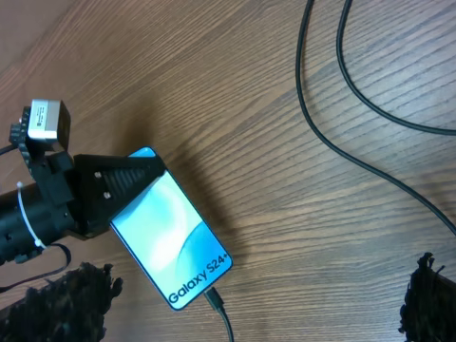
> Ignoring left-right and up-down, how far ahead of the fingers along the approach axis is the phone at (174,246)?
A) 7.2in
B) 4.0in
A
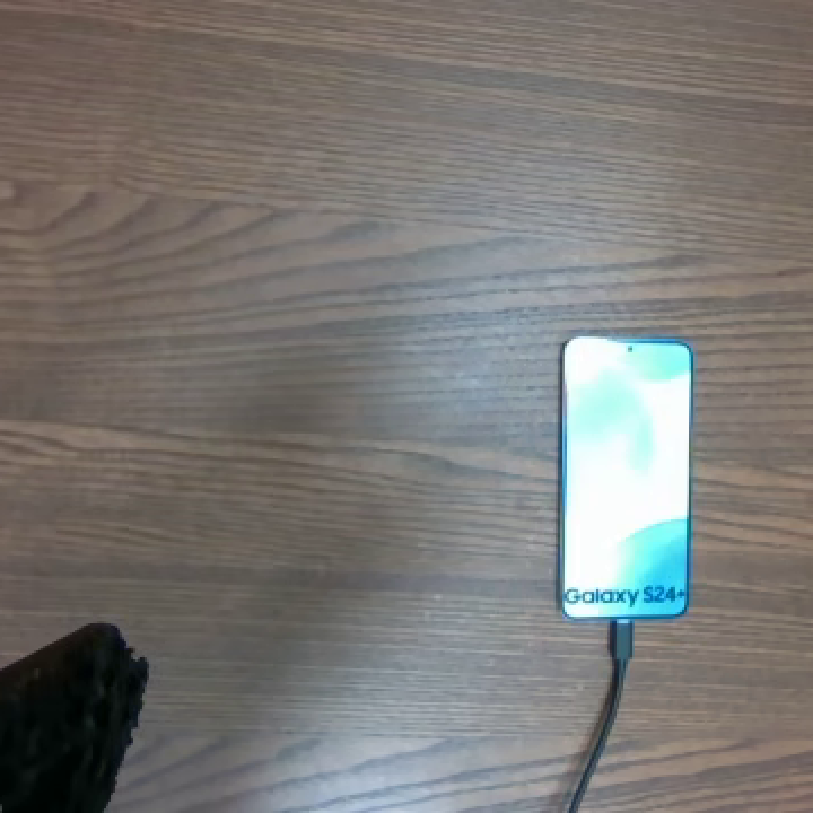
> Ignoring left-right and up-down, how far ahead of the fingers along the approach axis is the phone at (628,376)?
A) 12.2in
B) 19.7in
A
